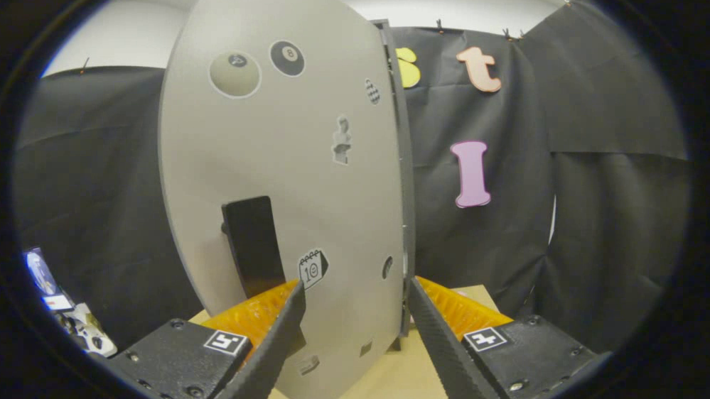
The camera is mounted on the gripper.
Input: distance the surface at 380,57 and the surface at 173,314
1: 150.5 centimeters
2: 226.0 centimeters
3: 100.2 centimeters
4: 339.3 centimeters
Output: 1
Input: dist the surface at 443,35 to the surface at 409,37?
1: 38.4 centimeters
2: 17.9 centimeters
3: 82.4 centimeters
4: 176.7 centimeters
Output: 2
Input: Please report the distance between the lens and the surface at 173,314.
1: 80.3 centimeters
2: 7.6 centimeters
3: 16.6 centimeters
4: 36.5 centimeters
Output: 1
